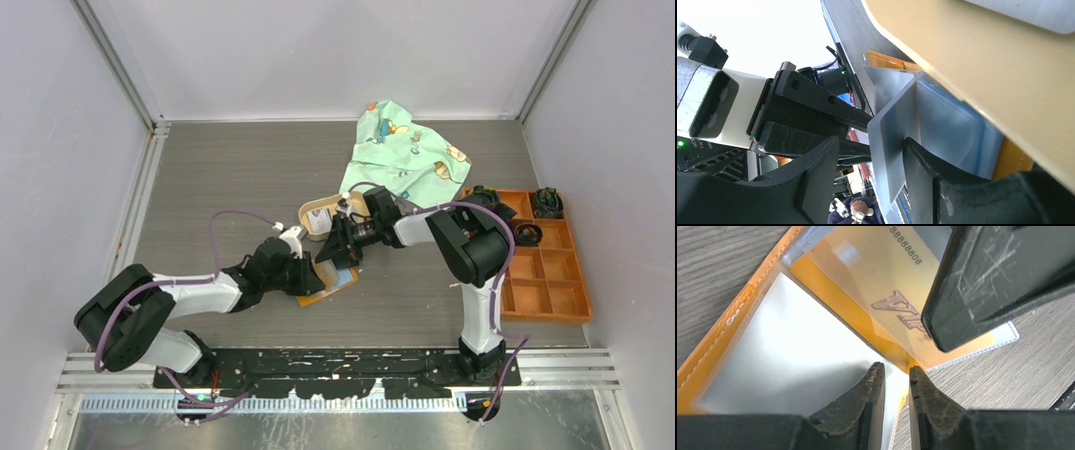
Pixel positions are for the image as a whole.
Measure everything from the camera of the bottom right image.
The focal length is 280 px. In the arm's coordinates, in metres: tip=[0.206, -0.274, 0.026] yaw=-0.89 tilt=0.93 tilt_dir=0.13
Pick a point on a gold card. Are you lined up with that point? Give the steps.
Gold card: pixel (884, 262)
Where the gripper would land, going straight down: (895, 370)
Gap right in the picture: about -0.015 m
Gap up in the picture: about 0.052 m
Picture right, in the arm's axes = (cos(yaw), sin(yaw)) = (cos(-0.89), sin(-0.89)) = (0.629, -0.777)
Picture up, in the arm's axes = (-sin(yaw), cos(yaw)) = (0.777, 0.629)
Move = gap right * picture right + gap up * picture up = -0.015 * (0.629, -0.777) + 0.052 * (0.777, 0.629) = (0.031, 0.044) m
Goal = tip + move = (0.206, -0.274) + (0.031, 0.044) = (0.237, -0.230) m
Length of the move = sqrt(0.031^2 + 0.044^2) = 0.054 m
Lined up (within 0.02 m)? 0.054 >= 0.02, so no
